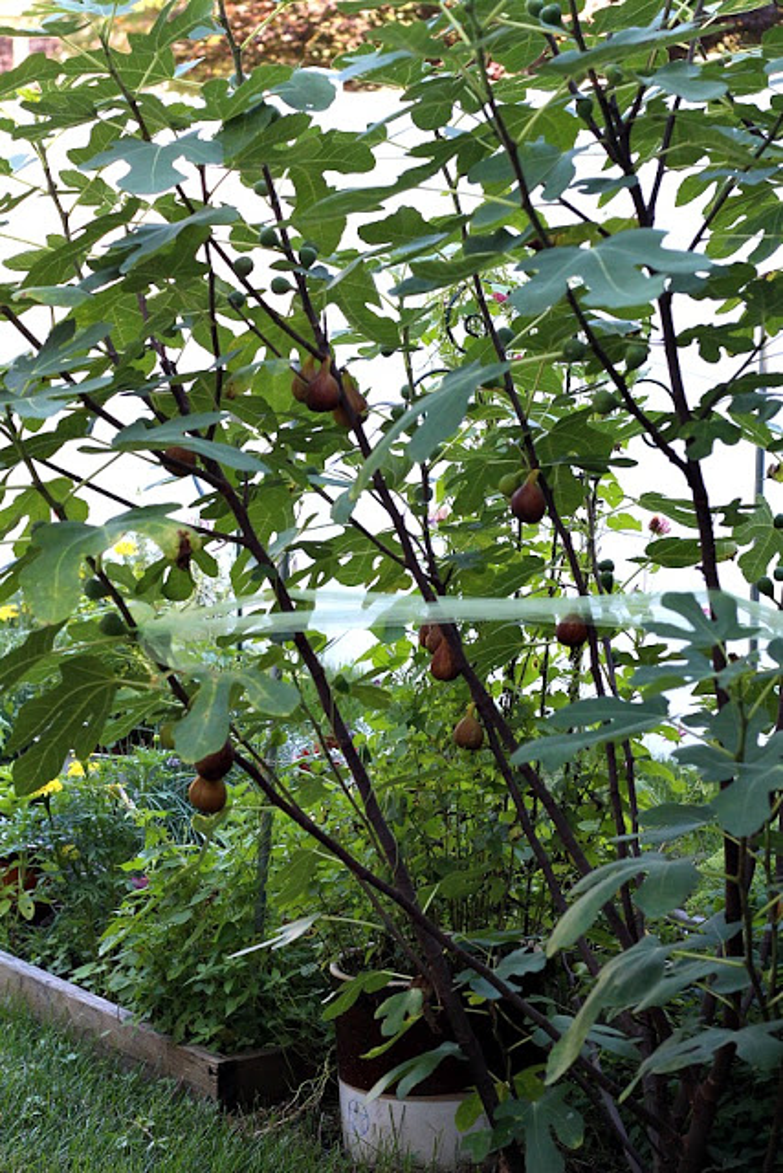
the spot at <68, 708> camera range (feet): 9.0
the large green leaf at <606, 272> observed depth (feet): 7.6
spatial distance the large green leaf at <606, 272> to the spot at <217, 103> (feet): 2.3
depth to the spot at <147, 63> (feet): 9.2
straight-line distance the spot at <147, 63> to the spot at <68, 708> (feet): 3.0
